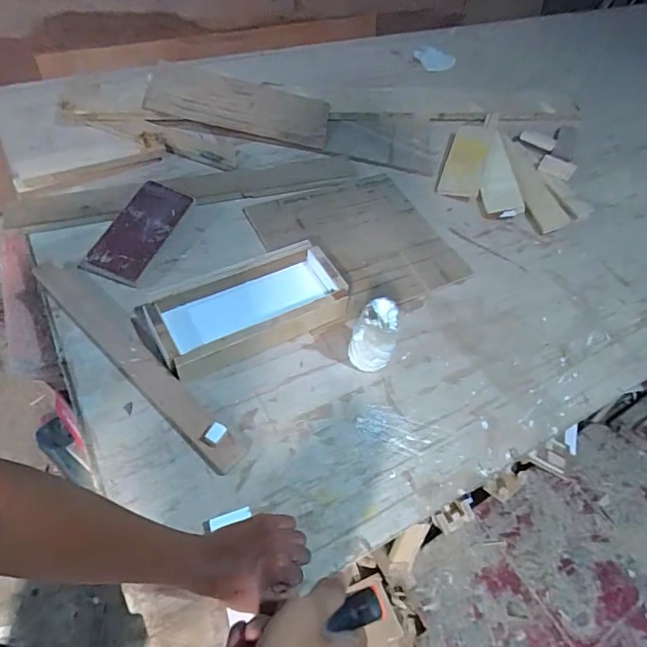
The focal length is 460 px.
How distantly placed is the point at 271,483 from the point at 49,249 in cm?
51.7

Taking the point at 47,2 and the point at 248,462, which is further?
the point at 47,2

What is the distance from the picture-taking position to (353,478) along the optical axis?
58.6 cm

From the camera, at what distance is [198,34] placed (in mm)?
1394

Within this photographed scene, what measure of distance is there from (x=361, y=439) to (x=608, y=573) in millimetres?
899

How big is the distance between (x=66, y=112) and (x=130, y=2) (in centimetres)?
60.1

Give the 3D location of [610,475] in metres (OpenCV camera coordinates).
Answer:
(0.772, 0.409, 1.231)

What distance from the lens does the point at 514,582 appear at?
1.061 metres

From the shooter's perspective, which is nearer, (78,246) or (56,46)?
(78,246)

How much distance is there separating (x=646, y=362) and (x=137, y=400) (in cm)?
78.3

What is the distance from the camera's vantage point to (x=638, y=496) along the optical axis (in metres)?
1.204

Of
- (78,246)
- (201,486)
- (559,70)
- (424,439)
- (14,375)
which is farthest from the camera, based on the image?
(14,375)

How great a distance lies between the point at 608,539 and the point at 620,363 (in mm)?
656

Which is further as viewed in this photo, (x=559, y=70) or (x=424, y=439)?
(x=559, y=70)

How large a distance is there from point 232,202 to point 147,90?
0.333 metres

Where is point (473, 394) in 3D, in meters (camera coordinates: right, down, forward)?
(0.221, 0.105, 0.675)

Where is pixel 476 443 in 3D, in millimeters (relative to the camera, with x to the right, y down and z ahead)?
(211, 166, 631)

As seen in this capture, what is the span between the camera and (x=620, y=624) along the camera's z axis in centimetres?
102.2

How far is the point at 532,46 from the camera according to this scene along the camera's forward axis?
2.819 ft

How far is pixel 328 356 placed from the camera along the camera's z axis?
0.694m

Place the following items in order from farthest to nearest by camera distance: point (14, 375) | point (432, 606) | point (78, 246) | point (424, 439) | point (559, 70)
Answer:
point (14, 375)
point (432, 606)
point (559, 70)
point (78, 246)
point (424, 439)

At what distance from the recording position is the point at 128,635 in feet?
3.407

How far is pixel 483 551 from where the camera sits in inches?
43.05
